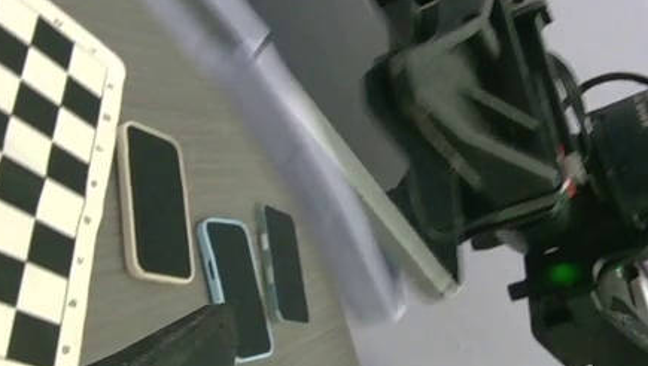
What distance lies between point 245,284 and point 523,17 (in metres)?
0.516

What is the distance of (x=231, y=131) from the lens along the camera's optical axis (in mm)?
814

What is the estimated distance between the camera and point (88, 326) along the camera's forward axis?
530mm

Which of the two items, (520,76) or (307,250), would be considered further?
(307,250)

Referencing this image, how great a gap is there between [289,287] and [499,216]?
1.942 feet

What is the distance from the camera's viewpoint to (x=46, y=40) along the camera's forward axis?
0.600 m

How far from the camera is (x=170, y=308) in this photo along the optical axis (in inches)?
24.27

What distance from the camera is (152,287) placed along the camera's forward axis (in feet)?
1.988

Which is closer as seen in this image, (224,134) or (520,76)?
(520,76)

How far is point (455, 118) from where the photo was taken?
7.26 inches

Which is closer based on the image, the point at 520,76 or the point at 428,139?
the point at 428,139

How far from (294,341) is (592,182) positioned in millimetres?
541

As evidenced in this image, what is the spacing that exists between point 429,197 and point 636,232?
170 millimetres

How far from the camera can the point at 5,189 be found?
20.15 inches

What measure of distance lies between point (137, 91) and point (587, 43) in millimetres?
539

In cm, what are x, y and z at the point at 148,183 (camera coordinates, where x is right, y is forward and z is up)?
(-16.1, 63.7, -0.2)

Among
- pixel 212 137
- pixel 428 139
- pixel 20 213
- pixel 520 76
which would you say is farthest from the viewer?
pixel 212 137

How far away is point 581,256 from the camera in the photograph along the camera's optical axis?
31.8cm

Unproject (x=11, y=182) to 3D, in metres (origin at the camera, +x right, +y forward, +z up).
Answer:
(-0.229, 0.519, -0.001)

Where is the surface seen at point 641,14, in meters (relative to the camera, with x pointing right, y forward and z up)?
(0.396, 0.770, 0.212)

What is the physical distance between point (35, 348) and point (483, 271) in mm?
570

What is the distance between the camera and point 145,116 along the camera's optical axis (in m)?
0.683

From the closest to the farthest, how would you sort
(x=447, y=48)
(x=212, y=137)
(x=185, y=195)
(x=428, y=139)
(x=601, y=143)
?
(x=428, y=139) → (x=447, y=48) → (x=601, y=143) → (x=185, y=195) → (x=212, y=137)
